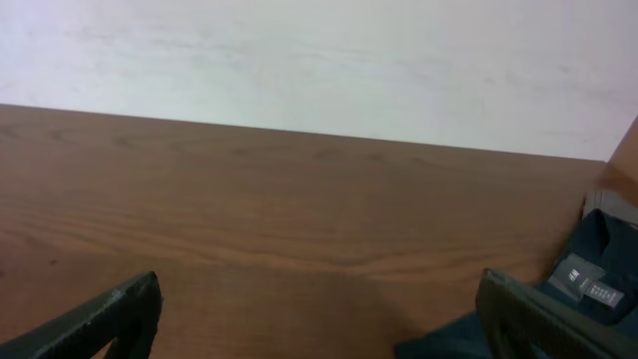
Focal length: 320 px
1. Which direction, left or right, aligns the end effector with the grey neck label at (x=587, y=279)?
It's right for the grey neck label at (x=587, y=279).
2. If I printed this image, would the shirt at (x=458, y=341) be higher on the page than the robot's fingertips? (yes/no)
No.
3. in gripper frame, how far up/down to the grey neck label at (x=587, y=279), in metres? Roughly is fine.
It's 0.14 m down in the gripper's frame.
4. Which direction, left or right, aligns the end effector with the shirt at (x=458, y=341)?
It's right for the shirt at (x=458, y=341).
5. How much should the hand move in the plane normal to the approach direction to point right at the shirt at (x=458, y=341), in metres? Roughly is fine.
Go 0.11 m right and 0.16 m down.
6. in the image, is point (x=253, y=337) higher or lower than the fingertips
Point (x=253, y=337) is lower in the image.
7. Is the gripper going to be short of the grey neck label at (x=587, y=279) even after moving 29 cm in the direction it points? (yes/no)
No.
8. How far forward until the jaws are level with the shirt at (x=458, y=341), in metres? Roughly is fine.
Around 0.11 m forward.
